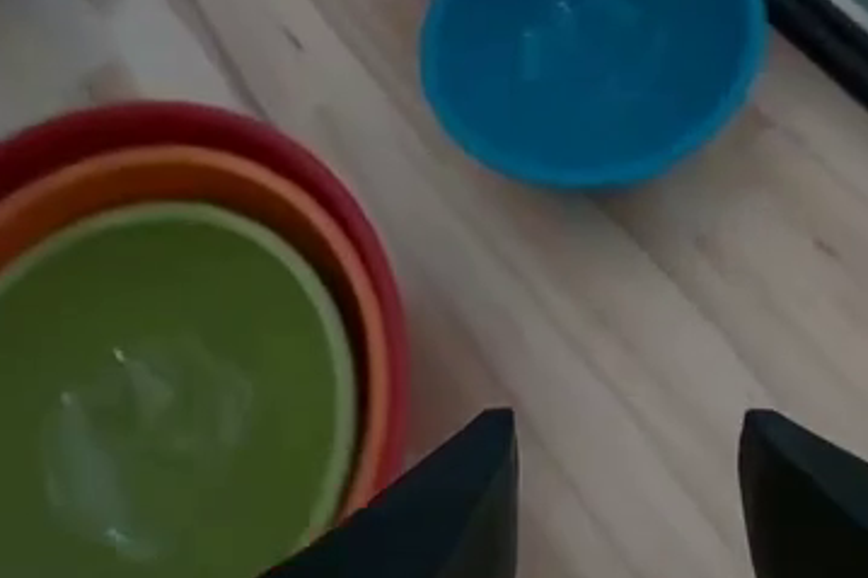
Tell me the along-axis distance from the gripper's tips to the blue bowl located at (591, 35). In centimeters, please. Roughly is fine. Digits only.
33

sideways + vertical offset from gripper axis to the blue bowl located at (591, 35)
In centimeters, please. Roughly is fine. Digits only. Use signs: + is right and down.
[1, -5]

